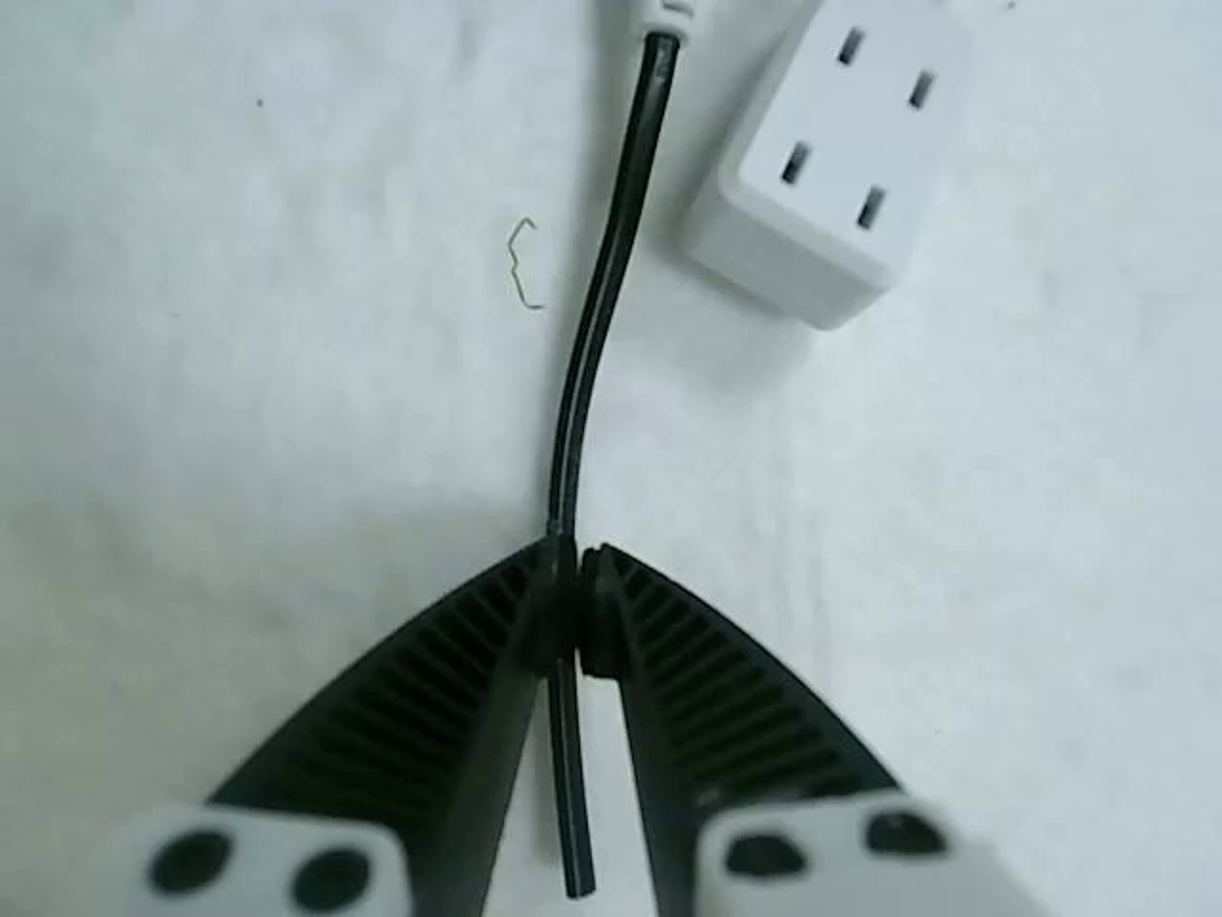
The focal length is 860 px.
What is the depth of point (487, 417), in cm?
13.3
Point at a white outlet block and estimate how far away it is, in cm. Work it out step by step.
Position in the image: (833, 157)
Edge pixels: (751, 98), (934, 194)
Apparent size = √((934 - 751)² + (194 - 98)²) = 207 px
Physical size ≈ 2.8 cm
Depth = focal length · physical size / apparent size = 860 · 2.8 / 207 = 11.6 cm
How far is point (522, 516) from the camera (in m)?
0.134
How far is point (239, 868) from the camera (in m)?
0.070
